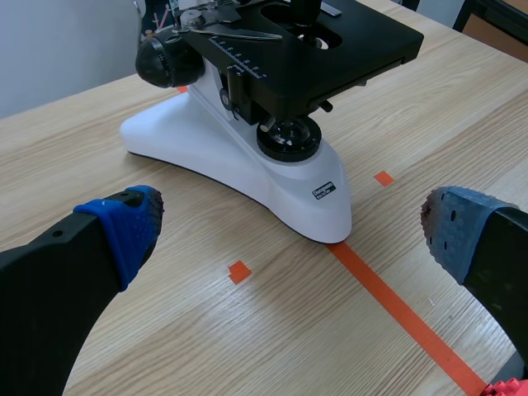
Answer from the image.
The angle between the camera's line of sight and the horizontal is 52 degrees.
